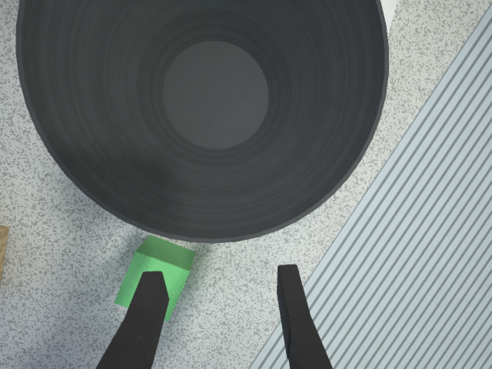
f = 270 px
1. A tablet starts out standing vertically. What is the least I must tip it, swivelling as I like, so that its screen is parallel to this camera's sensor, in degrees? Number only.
82
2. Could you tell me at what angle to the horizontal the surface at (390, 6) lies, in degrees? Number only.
0
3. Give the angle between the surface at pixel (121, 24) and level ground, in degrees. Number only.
53
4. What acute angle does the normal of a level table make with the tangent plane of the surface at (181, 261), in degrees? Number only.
0
